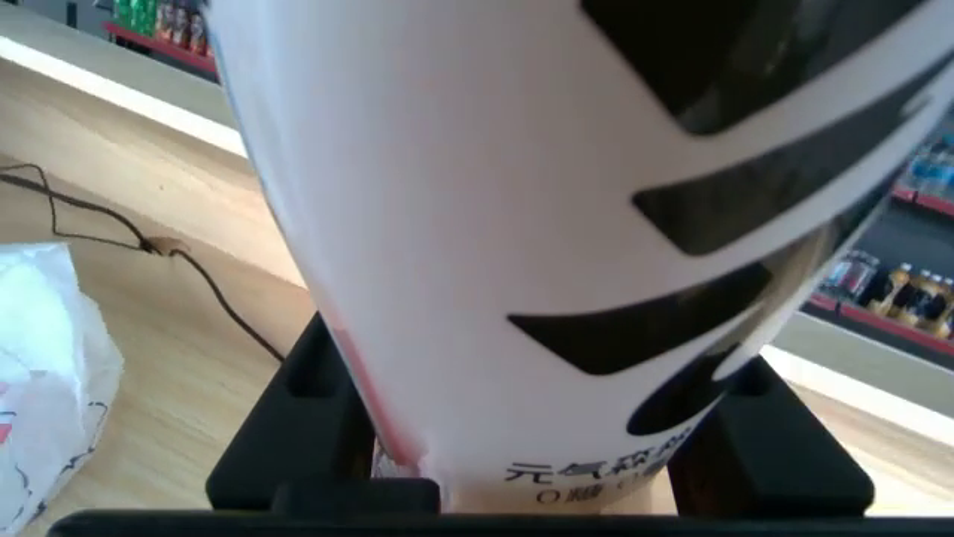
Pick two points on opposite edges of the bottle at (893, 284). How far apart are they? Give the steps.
Physical size ~ 16.4 cm
Edges: (875, 311), (907, 264)
Apparent size = sqrt((907 - 875)**2 + (311 - 264)**2) = 57 px
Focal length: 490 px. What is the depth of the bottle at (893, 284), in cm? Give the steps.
Depth = focal length * physical size / apparent size = 490 * 16.4 / 57 = 141.0 cm
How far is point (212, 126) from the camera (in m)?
0.401
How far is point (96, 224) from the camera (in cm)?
50.8
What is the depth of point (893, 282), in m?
1.481
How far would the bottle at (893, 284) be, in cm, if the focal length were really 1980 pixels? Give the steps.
Depth = focal length * physical size / apparent size = 1980 * 16.4 / 57 = 569.7 cm
